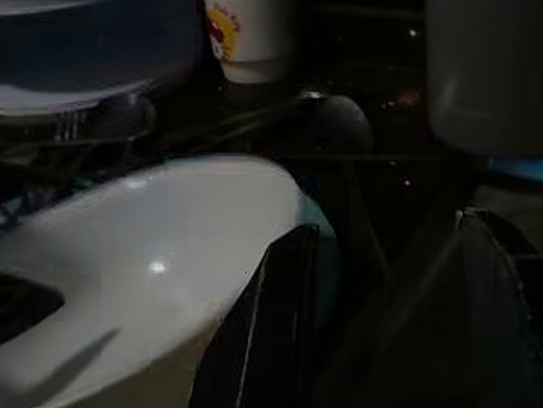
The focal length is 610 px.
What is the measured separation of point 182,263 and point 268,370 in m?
0.226

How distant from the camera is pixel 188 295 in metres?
0.285

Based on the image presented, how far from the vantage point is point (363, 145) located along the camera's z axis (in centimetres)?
44.0

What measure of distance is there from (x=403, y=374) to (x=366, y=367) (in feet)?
0.064

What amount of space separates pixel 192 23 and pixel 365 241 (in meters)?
0.319

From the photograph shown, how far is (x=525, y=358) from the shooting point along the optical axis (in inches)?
2.91

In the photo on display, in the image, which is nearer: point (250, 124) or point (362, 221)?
point (362, 221)

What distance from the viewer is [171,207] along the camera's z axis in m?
0.300

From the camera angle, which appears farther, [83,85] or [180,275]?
[83,85]

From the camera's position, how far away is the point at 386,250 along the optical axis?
1.147ft

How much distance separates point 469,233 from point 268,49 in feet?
1.497

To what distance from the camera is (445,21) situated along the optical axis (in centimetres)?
37.1

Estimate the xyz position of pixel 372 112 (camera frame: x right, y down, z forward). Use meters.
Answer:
(0.084, -0.077, 0.501)

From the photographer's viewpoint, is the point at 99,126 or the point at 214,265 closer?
the point at 214,265

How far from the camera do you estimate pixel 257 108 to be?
20.98 inches

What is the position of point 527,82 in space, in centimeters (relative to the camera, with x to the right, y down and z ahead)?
(15.7, -7.5, 35.6)

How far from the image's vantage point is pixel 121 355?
26.1 cm

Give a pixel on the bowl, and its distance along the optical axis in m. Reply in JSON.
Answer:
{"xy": [118, 290], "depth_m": 0.291}
